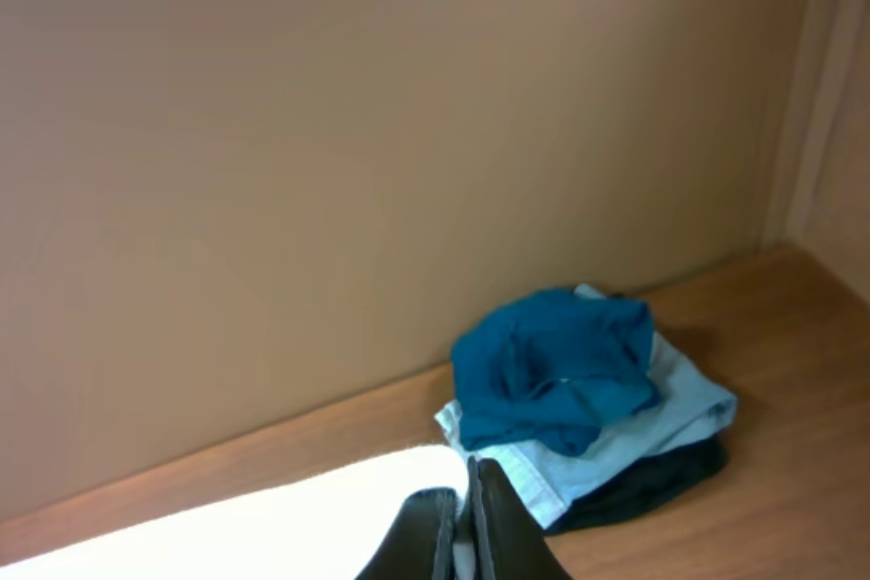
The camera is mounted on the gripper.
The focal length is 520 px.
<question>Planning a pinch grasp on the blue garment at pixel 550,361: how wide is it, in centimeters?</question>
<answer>My estimate is 23.0 cm.</answer>
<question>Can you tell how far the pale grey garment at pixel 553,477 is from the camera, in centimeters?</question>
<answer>Roughly 56.9 cm from the viewpoint.</answer>
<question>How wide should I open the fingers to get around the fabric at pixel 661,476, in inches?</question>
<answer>That'd be about 1.9 in.</answer>
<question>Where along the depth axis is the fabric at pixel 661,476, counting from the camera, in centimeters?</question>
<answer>55.4 cm, roughly.</answer>
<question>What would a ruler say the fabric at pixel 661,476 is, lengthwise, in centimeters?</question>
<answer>close to 20.3 cm</answer>
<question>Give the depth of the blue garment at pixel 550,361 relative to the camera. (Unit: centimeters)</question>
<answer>That's 61.0 cm.</answer>
